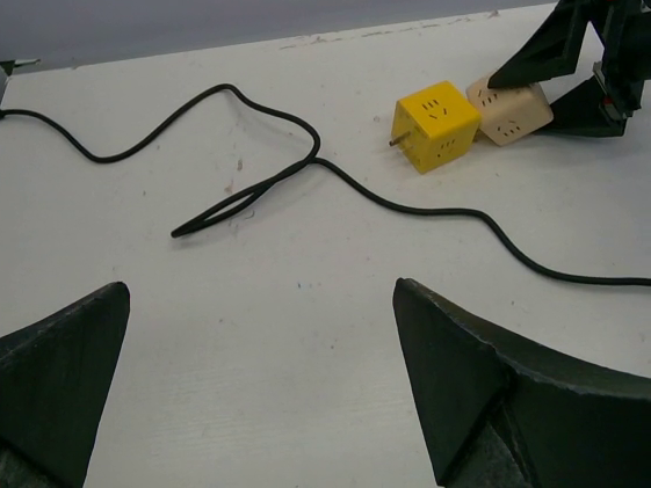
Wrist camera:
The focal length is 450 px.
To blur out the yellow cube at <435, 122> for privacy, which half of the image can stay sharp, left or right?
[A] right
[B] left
[B]
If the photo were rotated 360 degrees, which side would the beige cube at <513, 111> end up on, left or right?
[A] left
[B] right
[B]
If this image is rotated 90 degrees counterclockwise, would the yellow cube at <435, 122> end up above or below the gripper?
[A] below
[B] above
[B]
